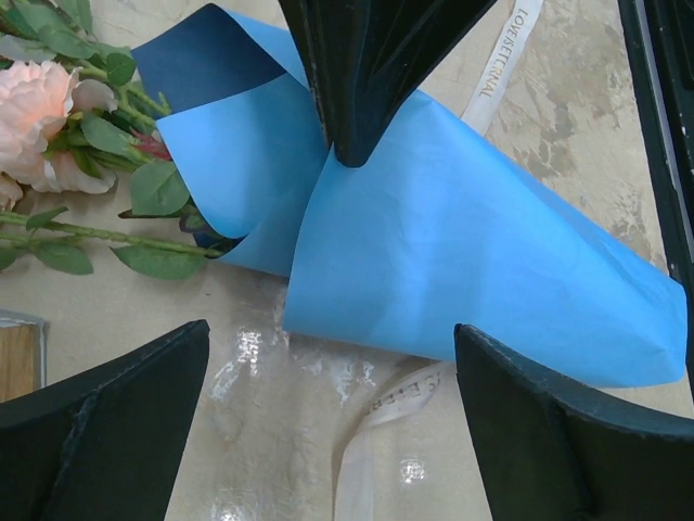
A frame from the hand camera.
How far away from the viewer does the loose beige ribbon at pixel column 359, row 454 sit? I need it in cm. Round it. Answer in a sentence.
In camera coordinates, the loose beige ribbon at pixel column 359, row 454 has a depth of 27 centimetres.

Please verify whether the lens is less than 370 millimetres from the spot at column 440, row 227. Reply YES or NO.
YES

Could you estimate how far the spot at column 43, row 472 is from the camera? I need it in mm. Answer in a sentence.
The range from the camera to the spot at column 43, row 472 is 68 millimetres.

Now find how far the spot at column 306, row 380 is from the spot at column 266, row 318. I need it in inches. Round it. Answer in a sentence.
The vector from the spot at column 266, row 318 to the spot at column 306, row 380 has a length of 2 inches.

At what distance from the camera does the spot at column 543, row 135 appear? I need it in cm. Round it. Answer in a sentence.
The spot at column 543, row 135 sits 36 centimetres from the camera.

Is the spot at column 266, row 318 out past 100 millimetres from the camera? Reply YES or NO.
YES

